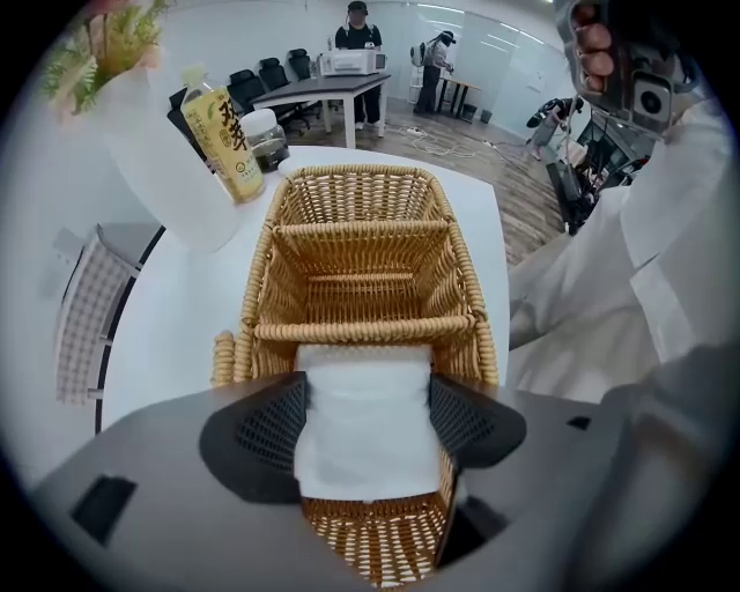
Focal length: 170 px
Q1. Check whether the spot at pixel (473, 142) lies at a greater depth than the spot at pixel (385, 263). Reply YES or NO.
A1. YES.

Q2. What's the 3D distance the basket at (361, 175) to the spot at pixel (352, 288)?
A2. 105mm.

Q3. Report the depth value at the basket at (361, 175).
A3. 129mm.

Q4. Depth-wise, which is further back, the spot at pixel (398, 205) or the spot at pixel (408, 245)?
A4. The spot at pixel (398, 205).

